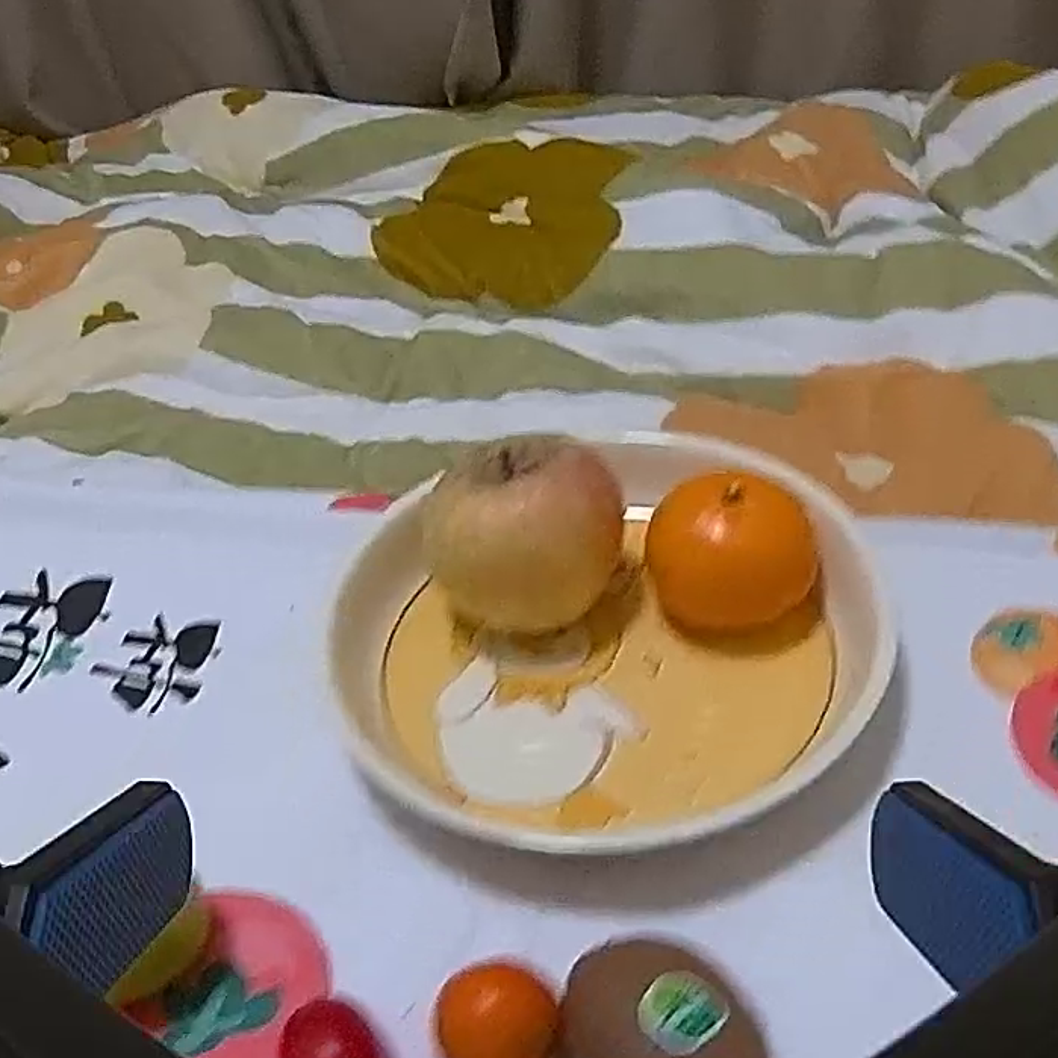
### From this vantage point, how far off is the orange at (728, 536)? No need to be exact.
Depth: 38 centimetres.

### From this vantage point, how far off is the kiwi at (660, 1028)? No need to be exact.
Depth: 26 centimetres.

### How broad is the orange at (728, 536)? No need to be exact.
That'd be about 6 centimetres.

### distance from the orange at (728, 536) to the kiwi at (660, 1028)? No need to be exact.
18 centimetres

